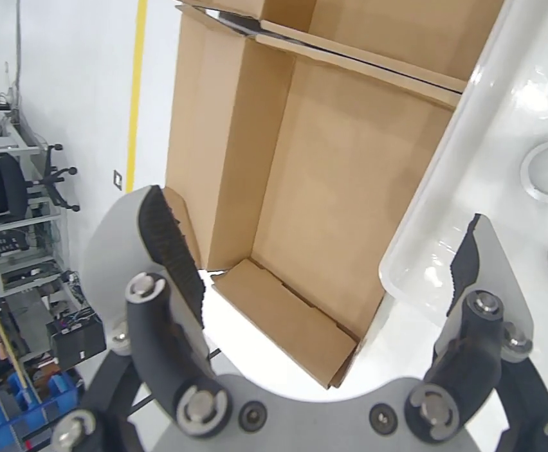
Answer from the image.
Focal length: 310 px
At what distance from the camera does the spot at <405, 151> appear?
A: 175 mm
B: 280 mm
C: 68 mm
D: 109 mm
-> B
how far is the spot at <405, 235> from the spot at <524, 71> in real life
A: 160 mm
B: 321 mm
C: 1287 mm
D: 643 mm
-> A
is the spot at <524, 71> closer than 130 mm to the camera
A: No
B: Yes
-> A
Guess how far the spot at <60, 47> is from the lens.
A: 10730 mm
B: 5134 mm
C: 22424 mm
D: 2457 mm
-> D
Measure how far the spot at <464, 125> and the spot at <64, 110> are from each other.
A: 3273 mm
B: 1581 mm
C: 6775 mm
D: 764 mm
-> A
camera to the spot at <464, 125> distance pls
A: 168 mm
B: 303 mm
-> A
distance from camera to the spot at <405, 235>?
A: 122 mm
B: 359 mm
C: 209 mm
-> C
